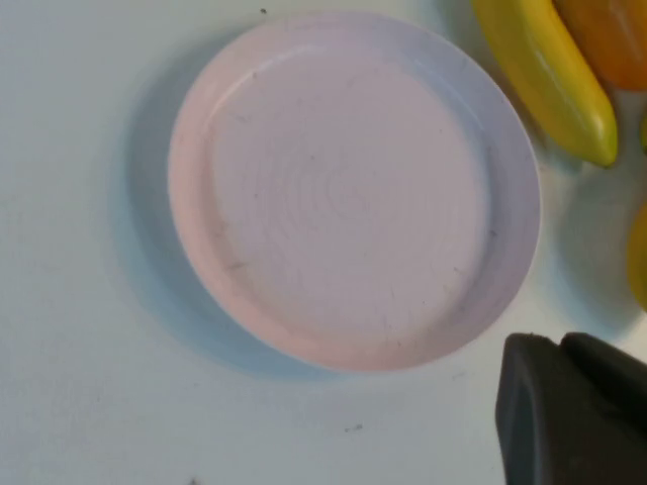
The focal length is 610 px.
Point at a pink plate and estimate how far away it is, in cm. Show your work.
Position in the image: (354, 184)
Edges: (170, 191), (539, 191)
Apparent size = 539 - 170 = 369 px
Real size ≈ 18.7 cm
Distance = focal length · real size / apparent size = 610 · 18.7 / 369 = 30.9 cm
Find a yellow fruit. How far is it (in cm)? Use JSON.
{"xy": [542, 61], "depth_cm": 31.8}
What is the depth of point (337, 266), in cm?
29.7
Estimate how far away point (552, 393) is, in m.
0.088
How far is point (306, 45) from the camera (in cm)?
31.5
